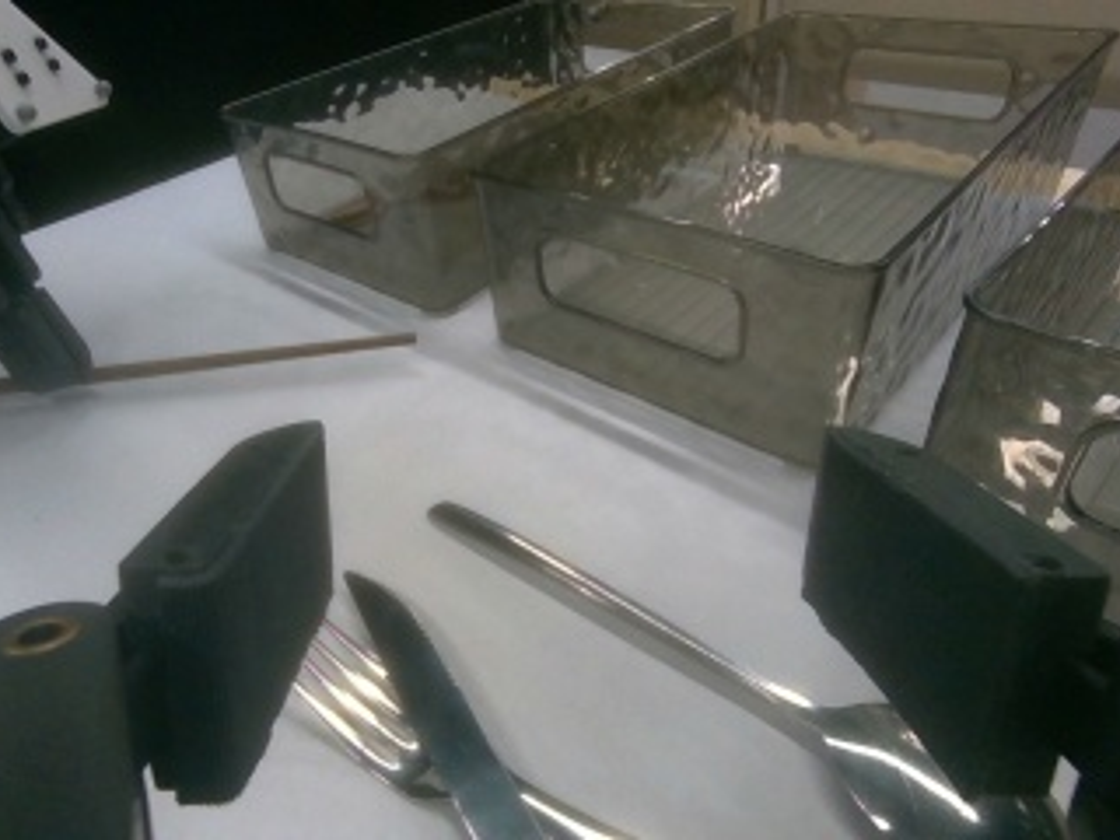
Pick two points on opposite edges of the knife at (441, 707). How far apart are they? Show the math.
True span: about 1.4 cm
Edges: (412, 724), (461, 696)
Span in the image = sqrt((461 - 412)^2 + (724 - 696)^2) = 56 px
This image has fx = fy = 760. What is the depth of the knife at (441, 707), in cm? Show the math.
Depth = focal length * true span / span in the image = 760 * 1.4 / 56 = 19.0 cm
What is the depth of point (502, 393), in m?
0.303
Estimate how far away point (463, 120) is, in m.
0.518
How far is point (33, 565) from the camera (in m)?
0.258
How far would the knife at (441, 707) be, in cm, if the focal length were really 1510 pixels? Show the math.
Depth = focal length * true span / span in the image = 1510 * 1.4 / 56 = 37.8 cm
